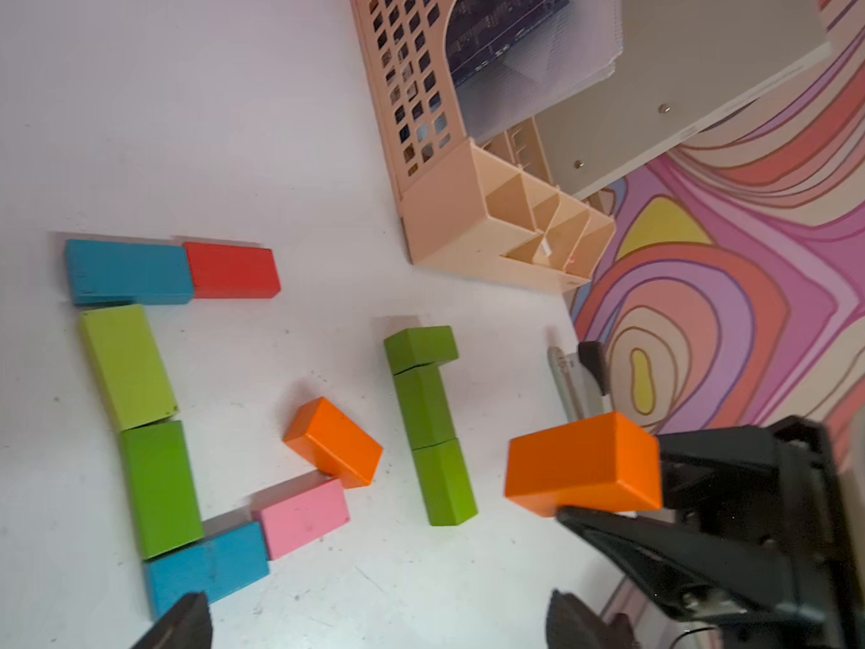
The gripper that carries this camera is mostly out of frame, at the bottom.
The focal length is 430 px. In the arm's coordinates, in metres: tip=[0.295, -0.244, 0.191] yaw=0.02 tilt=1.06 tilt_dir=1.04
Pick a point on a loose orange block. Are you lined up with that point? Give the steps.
Loose orange block: at (334, 440)
Going straight down, the gripper lands at: (146, 584)
Error right in the picture ~ 0.095 m
Error up in the picture ~ 0.077 m
Picture right, in the arm's axes = (cos(yaw), sin(yaw)) = (cos(0.02), sin(0.02)) = (1.000, 0.020)
Picture up, in the arm's axes = (-sin(yaw), cos(yaw)) = (-0.020, 1.000)
Move = error right * picture right + error up * picture up = 0.095 * (1.000, 0.020) + 0.077 * (-0.020, 1.000) = (0.093, 0.079) m
New position = tip + move = (0.295, -0.244) + (0.093, 0.079) = (0.388, -0.165) m
Length of the move = sqrt(0.093**2 + 0.079**2) = 0.122 m
Lined up (within 0.02 m)? 0.122 >= 0.02, so no
